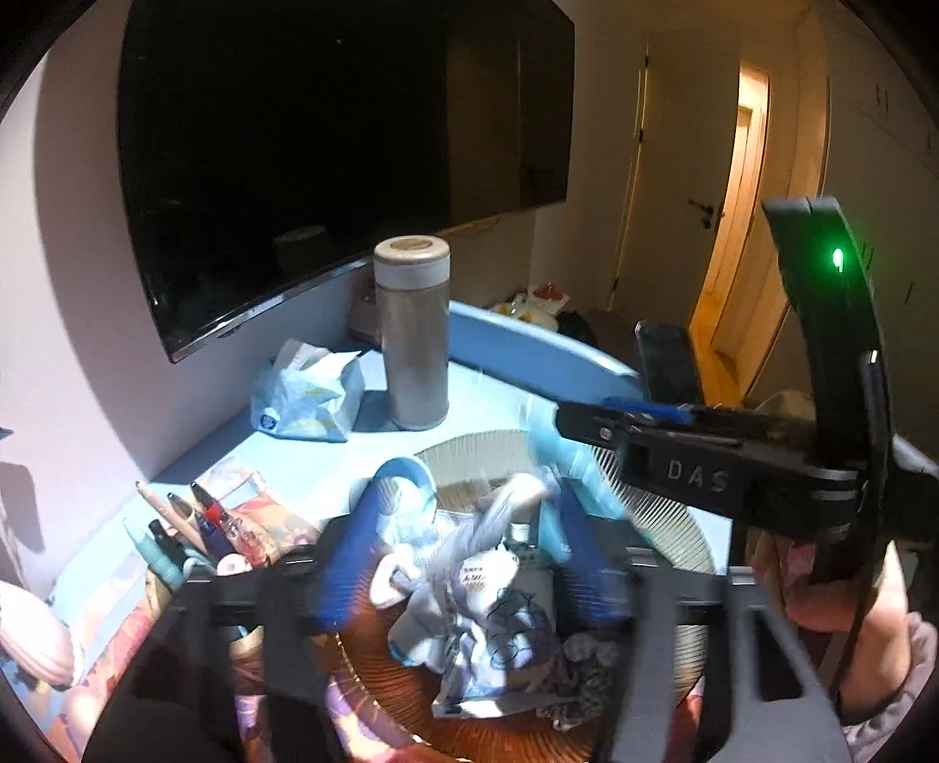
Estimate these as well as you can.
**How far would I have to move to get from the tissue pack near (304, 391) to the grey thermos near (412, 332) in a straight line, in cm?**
I'd say 14.0 centimetres.

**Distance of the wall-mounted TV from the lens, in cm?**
Estimated at 26.3 centimetres.

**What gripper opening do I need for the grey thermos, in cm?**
The grey thermos: about 6.6 centimetres.

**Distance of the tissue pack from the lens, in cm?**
36.2 centimetres or so.

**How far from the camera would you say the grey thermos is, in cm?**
32.7 centimetres or so.

